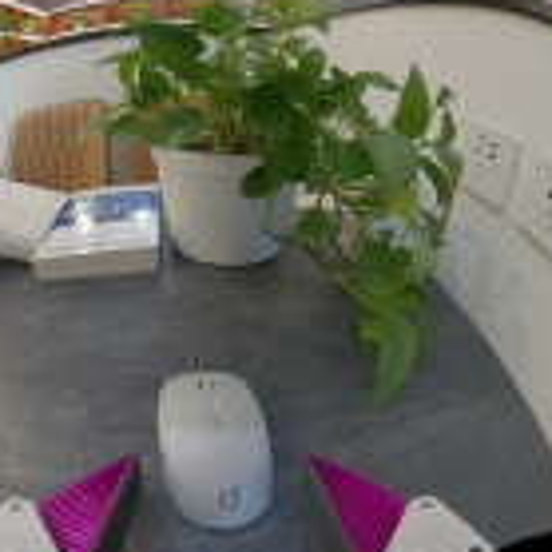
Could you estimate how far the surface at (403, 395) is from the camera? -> 25.8 centimetres
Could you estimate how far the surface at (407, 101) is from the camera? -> 23.5 centimetres
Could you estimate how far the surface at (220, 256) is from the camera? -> 36.5 centimetres
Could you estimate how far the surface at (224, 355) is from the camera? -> 26.8 centimetres
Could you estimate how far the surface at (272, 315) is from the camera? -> 31.9 centimetres
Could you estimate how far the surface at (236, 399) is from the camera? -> 19.6 centimetres
